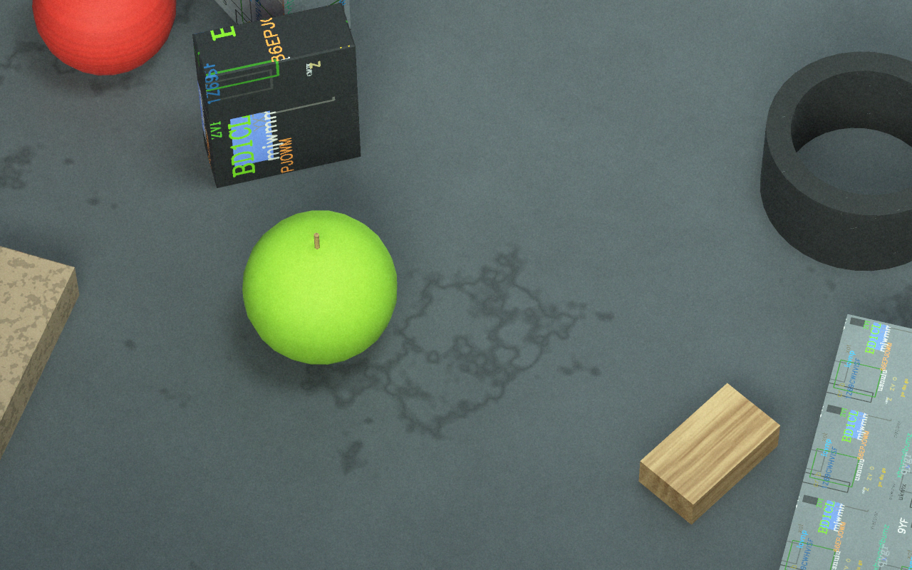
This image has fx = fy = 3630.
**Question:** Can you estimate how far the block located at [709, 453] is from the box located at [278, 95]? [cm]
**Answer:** roughly 28 cm

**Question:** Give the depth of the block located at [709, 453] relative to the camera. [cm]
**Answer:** roughly 172 cm

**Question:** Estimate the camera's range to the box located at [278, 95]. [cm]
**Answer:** roughly 178 cm

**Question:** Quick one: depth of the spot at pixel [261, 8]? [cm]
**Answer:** roughly 185 cm

